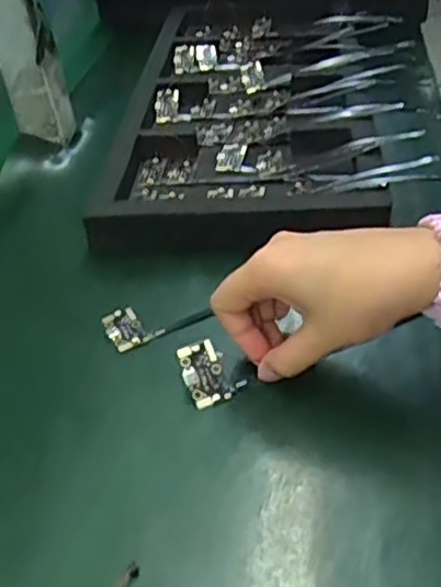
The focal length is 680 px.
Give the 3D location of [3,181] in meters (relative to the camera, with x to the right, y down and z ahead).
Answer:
(-0.185, -0.096, 0.589)

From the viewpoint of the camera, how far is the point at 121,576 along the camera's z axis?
1.019ft

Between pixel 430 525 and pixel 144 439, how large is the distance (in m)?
0.15

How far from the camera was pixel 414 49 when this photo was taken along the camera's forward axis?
0.69 m

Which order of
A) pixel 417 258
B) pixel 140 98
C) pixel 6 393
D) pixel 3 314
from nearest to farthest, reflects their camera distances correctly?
pixel 417 258 < pixel 6 393 < pixel 3 314 < pixel 140 98

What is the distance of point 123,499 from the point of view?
342mm

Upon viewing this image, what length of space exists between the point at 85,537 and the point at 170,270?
0.670 ft

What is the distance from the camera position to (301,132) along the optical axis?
22.88 inches

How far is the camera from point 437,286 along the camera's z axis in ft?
1.03

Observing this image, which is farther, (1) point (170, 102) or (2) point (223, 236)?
(1) point (170, 102)

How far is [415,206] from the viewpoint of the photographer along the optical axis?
0.47m

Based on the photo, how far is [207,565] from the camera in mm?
311

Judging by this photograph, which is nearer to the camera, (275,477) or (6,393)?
(275,477)

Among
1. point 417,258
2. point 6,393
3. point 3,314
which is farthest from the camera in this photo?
point 3,314

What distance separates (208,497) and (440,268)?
15.9 centimetres

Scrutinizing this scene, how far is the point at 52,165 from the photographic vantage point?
1.984 ft

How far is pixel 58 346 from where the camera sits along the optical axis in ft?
1.43

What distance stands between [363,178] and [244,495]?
10.30 inches

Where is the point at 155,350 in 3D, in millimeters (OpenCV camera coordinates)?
(-40, 35, 421)

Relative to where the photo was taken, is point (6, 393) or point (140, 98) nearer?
point (6, 393)

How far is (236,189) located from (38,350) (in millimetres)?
202

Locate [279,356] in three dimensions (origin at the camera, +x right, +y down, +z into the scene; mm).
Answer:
(32, 34, 366)

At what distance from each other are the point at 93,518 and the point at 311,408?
13.2 centimetres
